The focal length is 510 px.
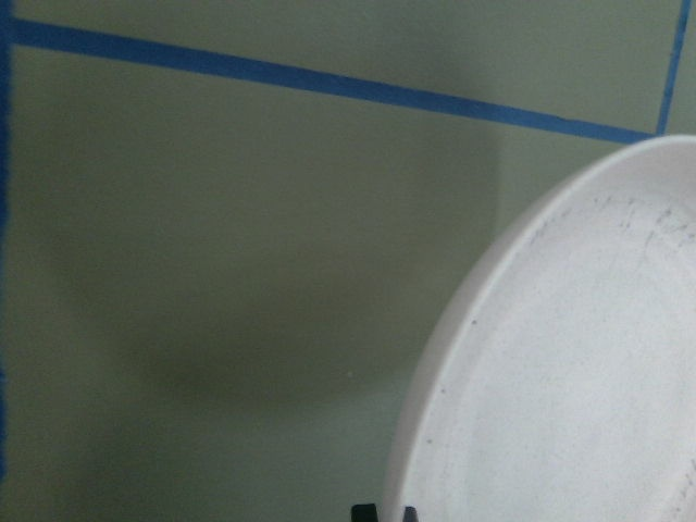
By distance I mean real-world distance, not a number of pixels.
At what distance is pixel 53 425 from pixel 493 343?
0.664ft

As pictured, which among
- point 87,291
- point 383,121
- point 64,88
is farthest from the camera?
point 383,121

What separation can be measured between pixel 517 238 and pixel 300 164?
0.132 meters

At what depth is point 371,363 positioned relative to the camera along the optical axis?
30.1 cm

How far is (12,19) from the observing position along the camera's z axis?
0.196 m

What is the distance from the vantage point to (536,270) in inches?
7.21

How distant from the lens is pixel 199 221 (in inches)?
9.52

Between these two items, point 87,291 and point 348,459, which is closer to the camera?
point 87,291

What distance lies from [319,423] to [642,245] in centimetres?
19.2

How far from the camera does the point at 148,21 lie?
215 mm

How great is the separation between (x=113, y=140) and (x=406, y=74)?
0.490ft

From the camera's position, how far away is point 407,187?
28.4cm

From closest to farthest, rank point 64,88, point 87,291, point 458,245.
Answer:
point 64,88
point 87,291
point 458,245

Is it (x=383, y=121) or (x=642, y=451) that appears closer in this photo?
(x=642, y=451)

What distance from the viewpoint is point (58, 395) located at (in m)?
0.233

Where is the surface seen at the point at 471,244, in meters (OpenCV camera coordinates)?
(0.076, -0.012, 0.312)

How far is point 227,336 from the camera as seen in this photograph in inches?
10.25

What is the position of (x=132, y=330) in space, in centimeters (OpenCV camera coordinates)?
(-10.3, 3.1, 24.0)

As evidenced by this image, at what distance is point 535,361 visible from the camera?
188 mm

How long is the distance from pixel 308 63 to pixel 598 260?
15.9cm

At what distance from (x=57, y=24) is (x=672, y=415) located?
1.023 feet

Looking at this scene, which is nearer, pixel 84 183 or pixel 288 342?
pixel 84 183

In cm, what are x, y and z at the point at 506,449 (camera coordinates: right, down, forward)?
(5.7, 6.8, 18.4)
